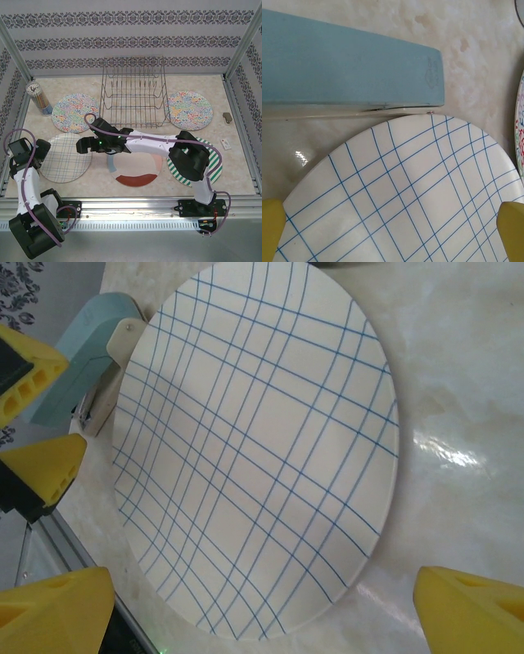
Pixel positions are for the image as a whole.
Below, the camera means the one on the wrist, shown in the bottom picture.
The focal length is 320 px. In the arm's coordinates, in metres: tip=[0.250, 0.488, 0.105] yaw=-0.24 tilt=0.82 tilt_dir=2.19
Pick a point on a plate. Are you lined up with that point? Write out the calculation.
Plate: pixel (262, 450)
Spot straight below the gripper: (374, 537)
Error right in the image ≈ -0.071 m
Error up in the image ≈ 0.049 m
Image right, in the arm's axes = (cos(yaw), sin(yaw)) = (cos(-0.24), sin(-0.24)) = (0.971, -0.238)
Image up, in the arm's axes = (-sin(yaw), cos(yaw)) = (0.238, 0.971)
Move = error right * image right + error up * image up = -0.071 * (0.971, -0.238) + 0.049 * (0.238, 0.971) = (-0.057, 0.064) m
New position = tip + move = (0.250, 0.488) + (-0.057, 0.064) = (0.193, 0.552) m
Length of the move = sqrt((-0.057)^2 + 0.064^2) = 0.086 m
Lined up (within 0.02 m)? 0.086 >= 0.02, so no
